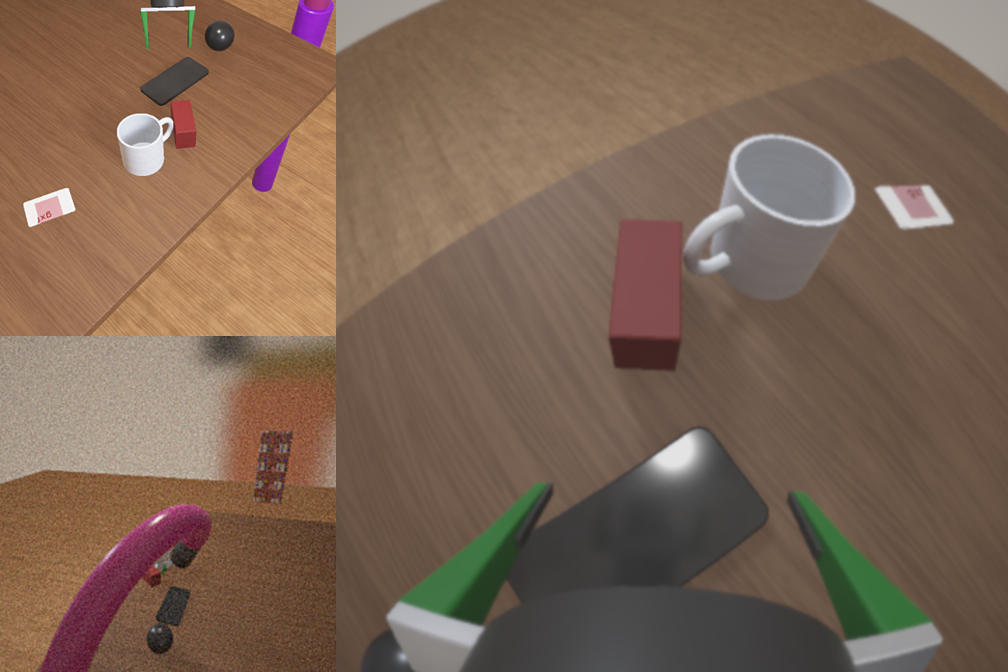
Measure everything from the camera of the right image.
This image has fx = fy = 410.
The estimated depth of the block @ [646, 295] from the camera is 23.1 centimetres.
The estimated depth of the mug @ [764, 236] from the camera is 23.5 centimetres.
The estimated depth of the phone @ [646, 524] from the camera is 21.8 centimetres.
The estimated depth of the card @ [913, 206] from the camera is 35.5 centimetres.
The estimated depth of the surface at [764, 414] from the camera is 25.9 centimetres.
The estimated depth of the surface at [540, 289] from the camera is 28.8 centimetres.
